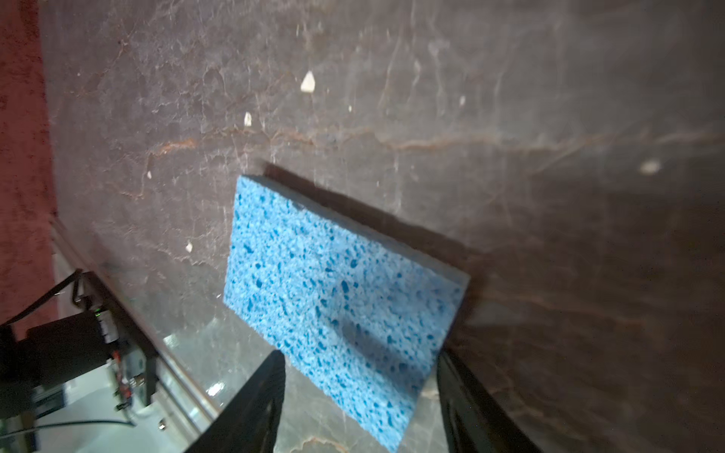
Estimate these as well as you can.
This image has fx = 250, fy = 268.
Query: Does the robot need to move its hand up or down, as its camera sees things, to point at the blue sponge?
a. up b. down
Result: a
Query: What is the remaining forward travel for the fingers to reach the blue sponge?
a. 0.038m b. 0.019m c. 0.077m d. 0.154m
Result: b
